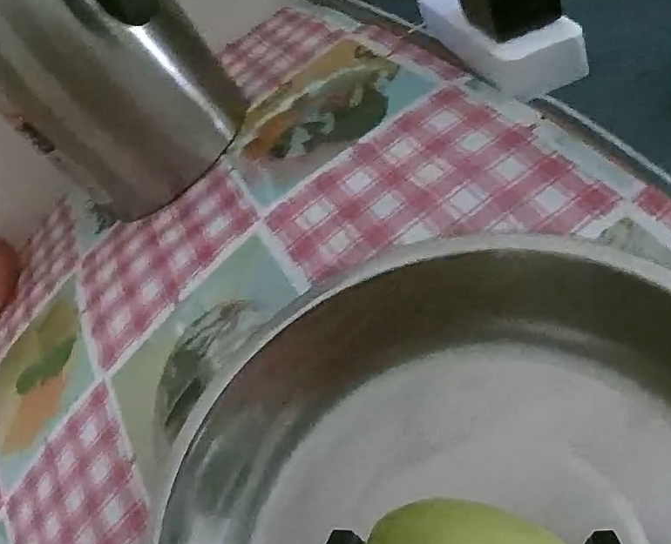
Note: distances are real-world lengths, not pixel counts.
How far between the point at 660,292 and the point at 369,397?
10.7cm

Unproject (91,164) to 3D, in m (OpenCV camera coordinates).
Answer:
(-0.154, -0.074, 0.308)

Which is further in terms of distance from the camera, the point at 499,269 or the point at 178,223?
the point at 178,223

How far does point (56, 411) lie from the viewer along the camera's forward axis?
11.32 inches

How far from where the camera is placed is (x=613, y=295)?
0.148 metres

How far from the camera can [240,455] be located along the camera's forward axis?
0.617 feet

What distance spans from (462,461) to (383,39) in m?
0.277

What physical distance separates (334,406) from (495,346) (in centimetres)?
6.3

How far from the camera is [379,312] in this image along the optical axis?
18.6cm

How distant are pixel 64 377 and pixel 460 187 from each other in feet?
0.822

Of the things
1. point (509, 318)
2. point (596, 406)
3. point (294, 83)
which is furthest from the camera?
point (294, 83)

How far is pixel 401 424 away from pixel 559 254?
0.080 meters

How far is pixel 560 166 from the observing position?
21.5 cm

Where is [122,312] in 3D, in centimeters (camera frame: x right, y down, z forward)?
(-12.6, 1.7, 29.8)

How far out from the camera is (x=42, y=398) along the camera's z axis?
0.302 metres

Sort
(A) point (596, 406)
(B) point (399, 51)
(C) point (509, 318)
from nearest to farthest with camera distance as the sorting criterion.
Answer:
1. (A) point (596, 406)
2. (C) point (509, 318)
3. (B) point (399, 51)

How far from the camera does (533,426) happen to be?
0.159 meters

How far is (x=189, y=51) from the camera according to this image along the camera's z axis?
30.8 centimetres

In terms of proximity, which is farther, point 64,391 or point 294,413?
point 64,391

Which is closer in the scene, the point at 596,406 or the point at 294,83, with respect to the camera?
the point at 596,406

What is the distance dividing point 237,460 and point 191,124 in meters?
0.216

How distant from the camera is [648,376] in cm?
14.4

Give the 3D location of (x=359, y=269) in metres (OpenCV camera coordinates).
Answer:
(0.008, -0.001, 0.187)
